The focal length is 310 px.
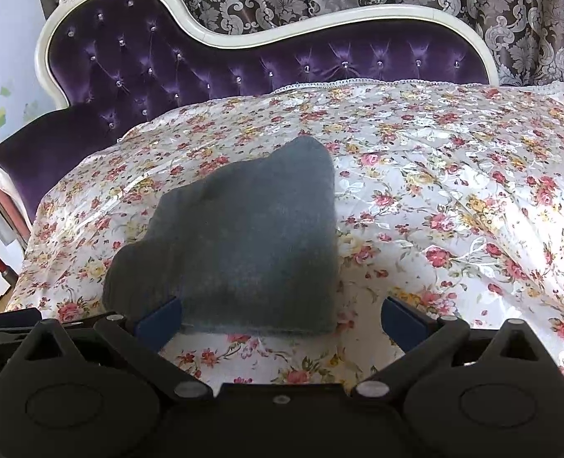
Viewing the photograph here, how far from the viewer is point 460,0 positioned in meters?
0.511

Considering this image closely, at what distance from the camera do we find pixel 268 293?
214mm

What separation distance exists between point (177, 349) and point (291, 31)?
0.755 meters

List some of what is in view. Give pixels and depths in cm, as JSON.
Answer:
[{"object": "floral sheet", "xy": [465, 188], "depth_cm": 32.3}]

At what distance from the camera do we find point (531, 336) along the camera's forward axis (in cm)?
6.7

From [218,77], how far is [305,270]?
722 mm

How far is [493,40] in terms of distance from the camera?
53.6 cm

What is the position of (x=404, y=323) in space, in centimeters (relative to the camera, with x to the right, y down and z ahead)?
(4.3, 3.4, 10.0)

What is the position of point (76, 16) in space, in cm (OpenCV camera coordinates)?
(-60.1, -62.0, 58.7)

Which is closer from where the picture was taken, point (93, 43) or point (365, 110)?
point (365, 110)

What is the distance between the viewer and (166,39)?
2.310ft

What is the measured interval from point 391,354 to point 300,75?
2.322 ft

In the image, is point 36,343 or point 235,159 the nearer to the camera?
point 36,343

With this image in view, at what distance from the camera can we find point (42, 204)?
548mm

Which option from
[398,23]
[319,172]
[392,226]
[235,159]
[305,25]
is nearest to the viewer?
[392,226]

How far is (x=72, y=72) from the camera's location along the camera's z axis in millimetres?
650

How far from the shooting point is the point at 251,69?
0.738 meters

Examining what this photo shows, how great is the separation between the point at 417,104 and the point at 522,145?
0.732ft
